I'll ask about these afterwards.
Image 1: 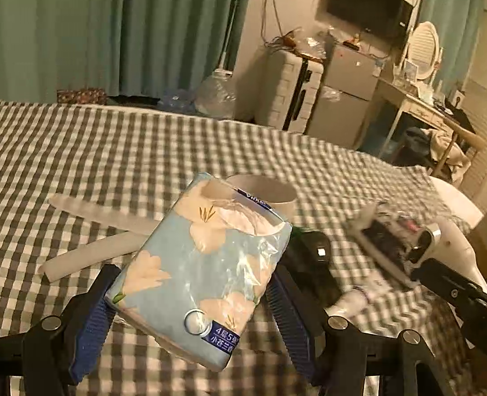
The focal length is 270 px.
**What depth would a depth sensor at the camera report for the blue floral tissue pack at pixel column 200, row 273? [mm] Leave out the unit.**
96

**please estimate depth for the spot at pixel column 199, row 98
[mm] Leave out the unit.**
1487

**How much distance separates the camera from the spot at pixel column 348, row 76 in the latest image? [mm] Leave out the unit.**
1569

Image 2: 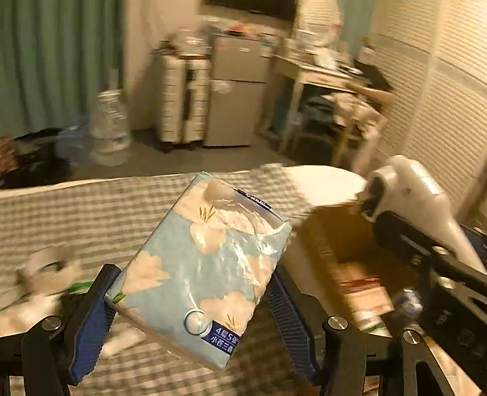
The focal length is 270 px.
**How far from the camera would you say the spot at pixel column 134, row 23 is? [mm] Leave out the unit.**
1522

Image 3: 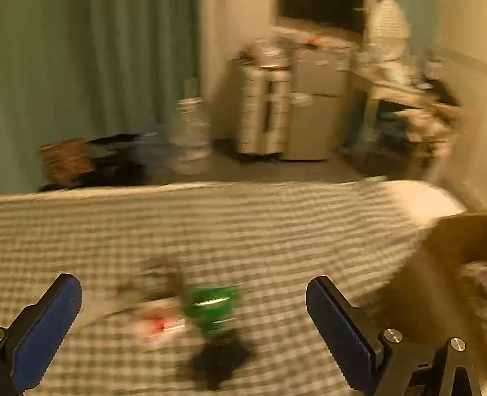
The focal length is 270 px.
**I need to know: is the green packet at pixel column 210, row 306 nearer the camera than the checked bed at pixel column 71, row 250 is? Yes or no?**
Yes

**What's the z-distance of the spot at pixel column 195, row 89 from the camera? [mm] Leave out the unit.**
1920

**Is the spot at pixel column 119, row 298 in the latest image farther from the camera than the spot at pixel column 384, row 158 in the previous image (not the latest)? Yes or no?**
No

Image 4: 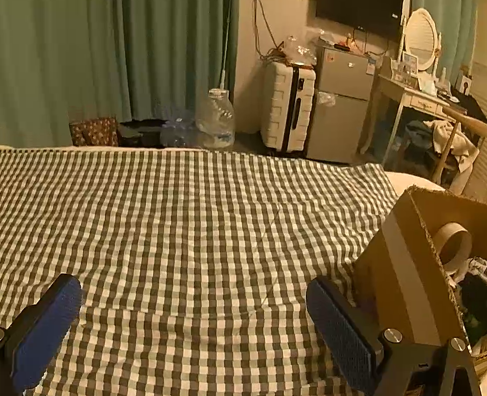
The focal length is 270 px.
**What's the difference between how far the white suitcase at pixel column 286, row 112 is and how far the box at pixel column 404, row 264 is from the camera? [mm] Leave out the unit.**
1436

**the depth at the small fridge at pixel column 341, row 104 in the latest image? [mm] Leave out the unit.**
1684

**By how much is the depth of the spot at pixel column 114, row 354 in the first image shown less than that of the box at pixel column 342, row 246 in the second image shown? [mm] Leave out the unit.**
288

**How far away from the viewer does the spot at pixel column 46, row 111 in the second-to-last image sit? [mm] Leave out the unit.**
1230

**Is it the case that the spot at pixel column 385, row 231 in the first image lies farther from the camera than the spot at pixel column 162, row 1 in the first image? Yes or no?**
No

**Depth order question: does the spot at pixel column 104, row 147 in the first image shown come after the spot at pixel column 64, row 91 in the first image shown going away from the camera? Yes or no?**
No

